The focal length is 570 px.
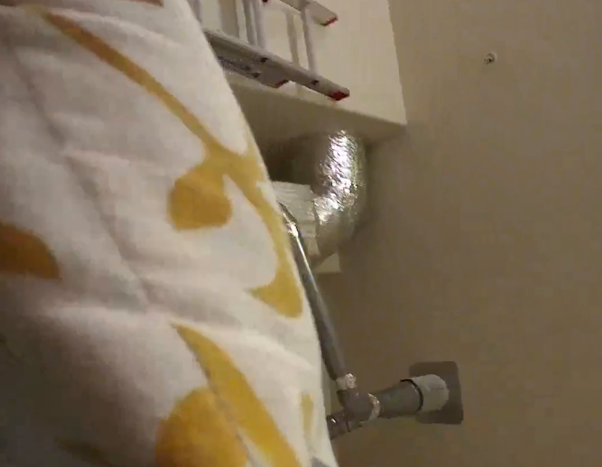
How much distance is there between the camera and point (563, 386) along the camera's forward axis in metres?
2.09

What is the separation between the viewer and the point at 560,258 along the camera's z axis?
214.4cm

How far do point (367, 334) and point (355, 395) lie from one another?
0.66 m

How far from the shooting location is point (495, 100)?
2.39 meters

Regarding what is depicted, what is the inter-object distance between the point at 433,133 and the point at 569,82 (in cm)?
63.3

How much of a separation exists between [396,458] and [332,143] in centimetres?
155.8

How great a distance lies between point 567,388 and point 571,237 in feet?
1.86

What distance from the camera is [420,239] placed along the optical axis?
104.20 inches

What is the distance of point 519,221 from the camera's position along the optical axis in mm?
2279

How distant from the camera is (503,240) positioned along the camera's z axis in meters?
2.33

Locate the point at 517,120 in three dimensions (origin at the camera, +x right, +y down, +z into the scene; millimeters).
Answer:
(865, -462, 2310)

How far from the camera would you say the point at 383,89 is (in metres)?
2.68

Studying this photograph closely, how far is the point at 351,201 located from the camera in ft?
8.96

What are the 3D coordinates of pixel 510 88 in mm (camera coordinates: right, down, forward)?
(845, -595, 2345)

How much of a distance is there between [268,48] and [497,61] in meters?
0.95

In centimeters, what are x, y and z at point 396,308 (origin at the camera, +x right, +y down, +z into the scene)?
(46.8, 34.7, 272.4)

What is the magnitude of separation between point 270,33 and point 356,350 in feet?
5.15

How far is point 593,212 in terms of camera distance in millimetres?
2057
